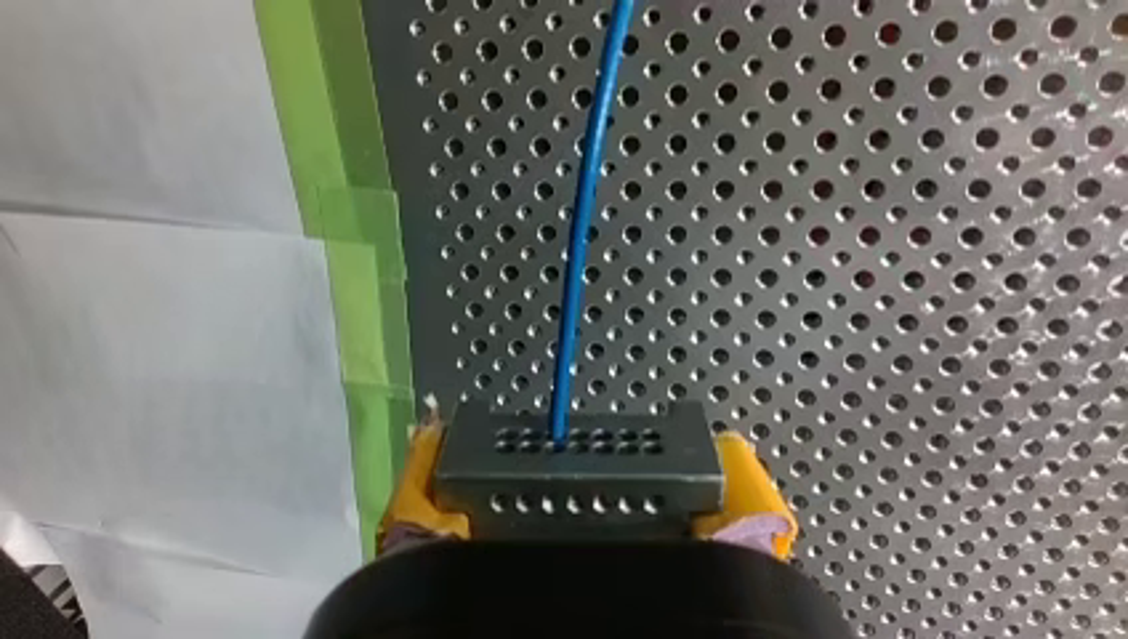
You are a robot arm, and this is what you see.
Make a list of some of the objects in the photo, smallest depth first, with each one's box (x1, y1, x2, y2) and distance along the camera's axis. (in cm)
- green tape: [255, 0, 415, 559]; 35.7 cm
- white paper sheet: [0, 0, 301, 234]; 39.6 cm
- white paper sheet: [0, 213, 359, 639]; 48.7 cm

